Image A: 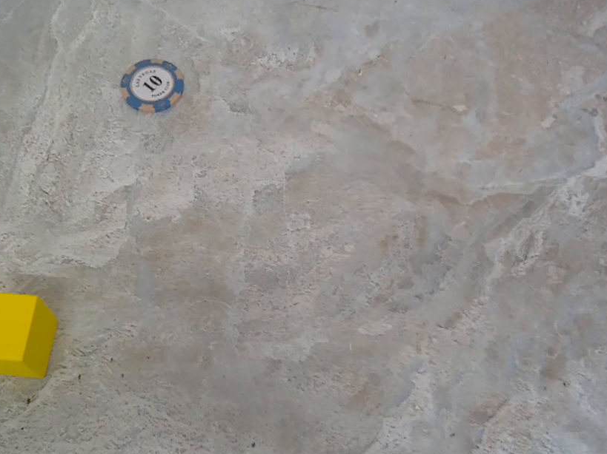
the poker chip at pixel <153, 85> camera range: 0.317 m
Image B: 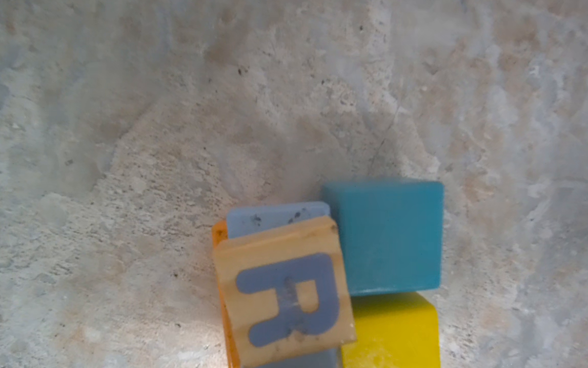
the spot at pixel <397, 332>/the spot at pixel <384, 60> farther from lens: the spot at pixel <384, 60>
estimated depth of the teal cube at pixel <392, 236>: 0.096 m
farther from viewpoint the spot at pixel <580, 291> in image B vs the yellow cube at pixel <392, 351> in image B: the spot at pixel <580, 291> in image B
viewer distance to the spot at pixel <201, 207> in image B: 0.121 m
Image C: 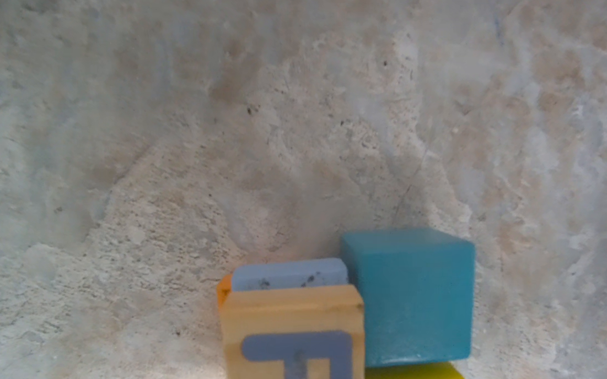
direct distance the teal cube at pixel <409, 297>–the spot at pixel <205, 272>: 0.064 m
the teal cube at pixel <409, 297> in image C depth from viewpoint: 0.088 m
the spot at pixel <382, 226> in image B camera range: 0.096 m
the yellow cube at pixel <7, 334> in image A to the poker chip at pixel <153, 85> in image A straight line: 0.174 m
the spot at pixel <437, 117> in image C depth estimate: 0.119 m
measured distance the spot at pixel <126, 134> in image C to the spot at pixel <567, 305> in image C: 0.153 m
